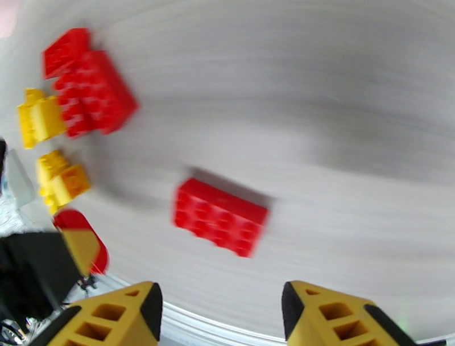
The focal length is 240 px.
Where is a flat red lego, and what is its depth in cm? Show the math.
Location: (220, 216)
Edge pixels: (174, 199), (260, 235)
Size in the image = √((260 − 174)² + (235 − 199)²) = 93 px
Real size ≈ 6.1 cm
Depth = focal length × real size ÷ size in the image = 240 × 6.1 ÷ 93 = 15.7 cm
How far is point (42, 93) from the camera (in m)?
0.204
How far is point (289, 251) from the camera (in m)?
0.166
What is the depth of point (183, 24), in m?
0.128
